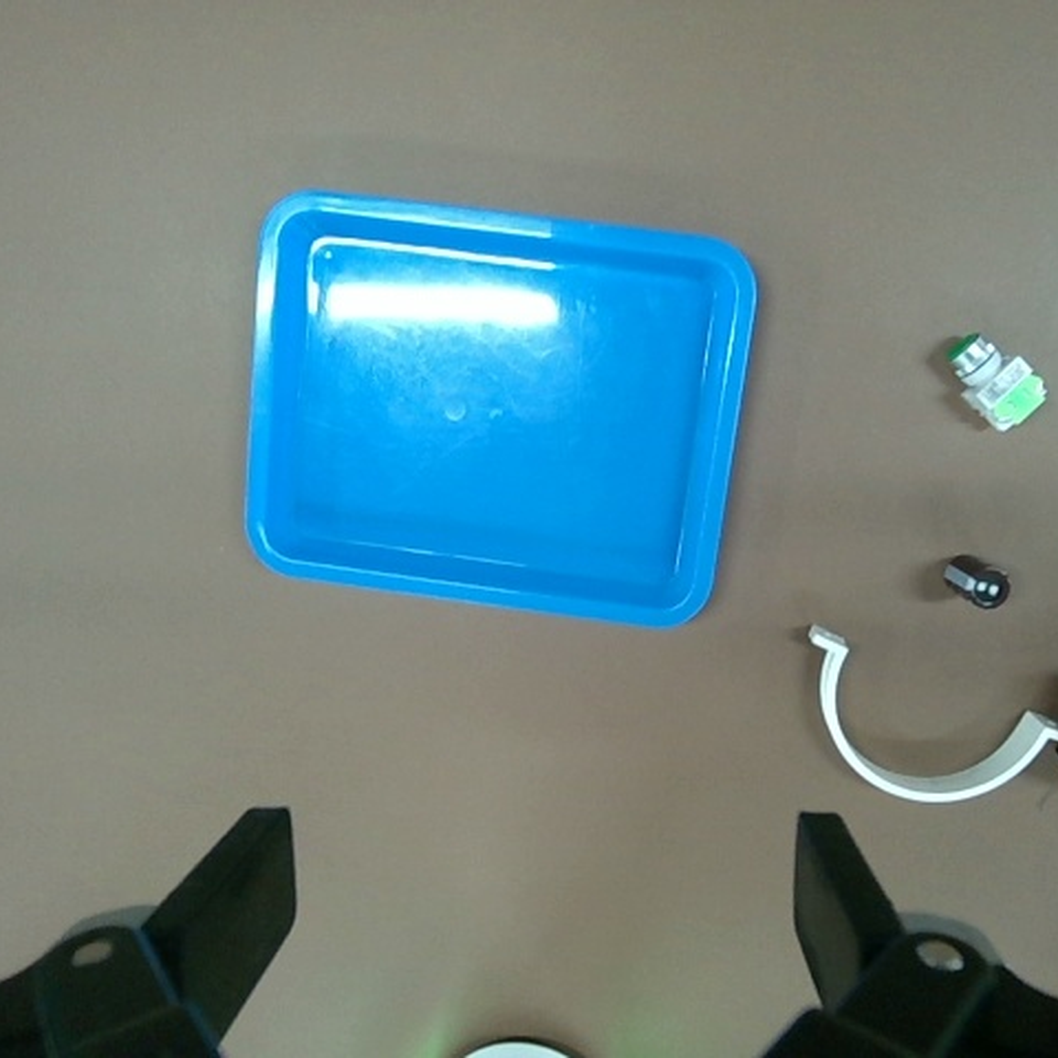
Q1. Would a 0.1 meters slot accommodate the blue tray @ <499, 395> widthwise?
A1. no

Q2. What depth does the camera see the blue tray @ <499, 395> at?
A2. about 60.4 centimeters

